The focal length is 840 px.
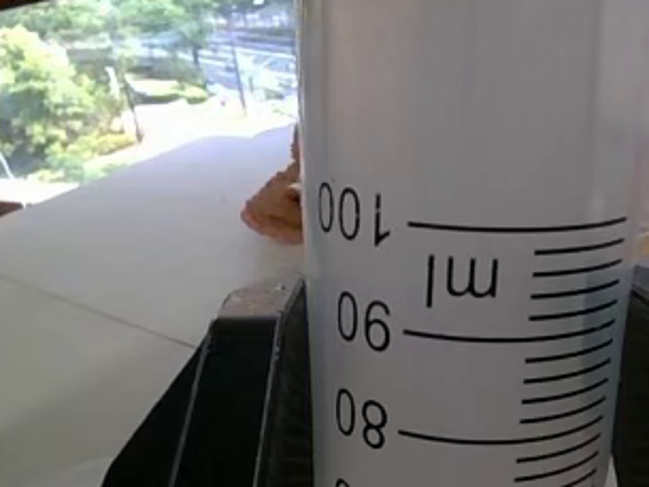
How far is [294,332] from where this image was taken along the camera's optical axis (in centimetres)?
8.3

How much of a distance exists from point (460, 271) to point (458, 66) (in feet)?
0.057

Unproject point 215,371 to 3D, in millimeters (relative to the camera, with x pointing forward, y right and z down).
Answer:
(74, -9, 11)

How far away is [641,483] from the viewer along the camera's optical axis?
79 mm

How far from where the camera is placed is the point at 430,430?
7.7 centimetres

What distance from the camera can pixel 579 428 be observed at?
0.262 feet

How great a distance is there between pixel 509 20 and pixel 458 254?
0.020m

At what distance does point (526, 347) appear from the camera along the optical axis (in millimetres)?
75

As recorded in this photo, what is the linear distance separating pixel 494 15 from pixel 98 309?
497 millimetres

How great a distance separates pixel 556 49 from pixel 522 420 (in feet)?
0.108

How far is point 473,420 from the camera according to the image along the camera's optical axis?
0.077m

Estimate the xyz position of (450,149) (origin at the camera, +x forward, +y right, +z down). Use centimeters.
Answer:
(7.2, 1.1, -0.8)

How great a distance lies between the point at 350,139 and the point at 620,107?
0.93 inches

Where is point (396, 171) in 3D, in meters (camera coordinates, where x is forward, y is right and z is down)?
(0.074, 0.006, -0.006)

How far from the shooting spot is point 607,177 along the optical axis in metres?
0.074

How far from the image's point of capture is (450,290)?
0.074 metres

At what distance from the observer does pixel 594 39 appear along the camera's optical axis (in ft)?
0.232
